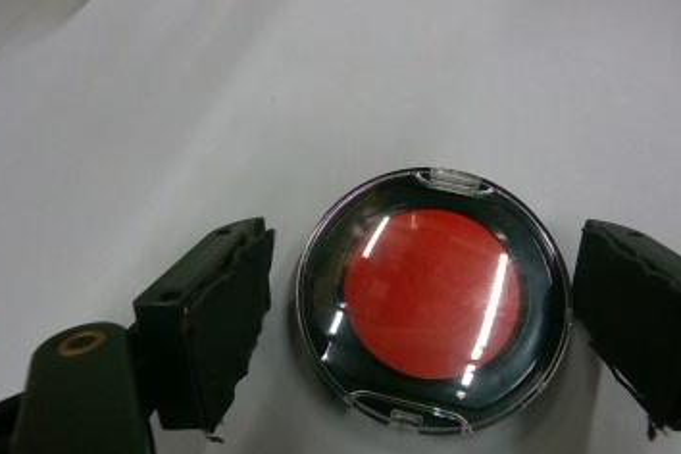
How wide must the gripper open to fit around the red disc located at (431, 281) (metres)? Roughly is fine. 0.04 m
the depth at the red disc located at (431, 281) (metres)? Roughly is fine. 0.09 m
